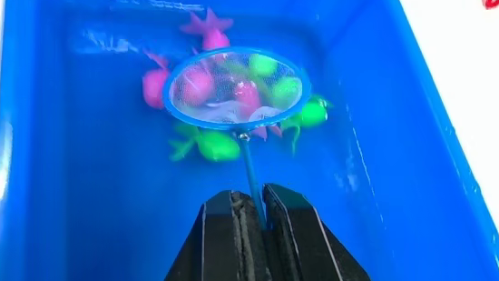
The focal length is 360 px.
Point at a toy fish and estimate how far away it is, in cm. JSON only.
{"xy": [210, 28], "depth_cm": 22.7}
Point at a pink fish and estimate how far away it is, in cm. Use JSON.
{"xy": [153, 79], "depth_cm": 20.0}
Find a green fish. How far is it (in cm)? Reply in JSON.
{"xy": [218, 147], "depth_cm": 19.0}
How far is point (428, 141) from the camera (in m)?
0.18
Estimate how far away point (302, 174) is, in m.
0.22
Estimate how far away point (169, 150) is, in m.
0.20
